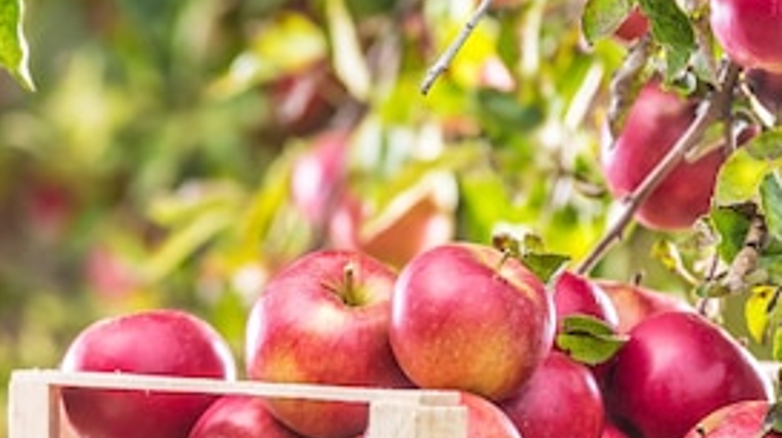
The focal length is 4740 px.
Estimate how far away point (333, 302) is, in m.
2.059
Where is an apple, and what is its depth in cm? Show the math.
Pixel: (325, 336)
Opposite edges: (310, 436), (336, 250)
Apparent size = √((336 - 310)² + (436 - 250)²) = 188 px
Real size ≈ 8.1 cm
Distance = focal length · real size / apparent size = 4740 · 8.1 / 188 = 204.2 cm
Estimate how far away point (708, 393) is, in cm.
209.3
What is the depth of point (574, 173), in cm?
240.2
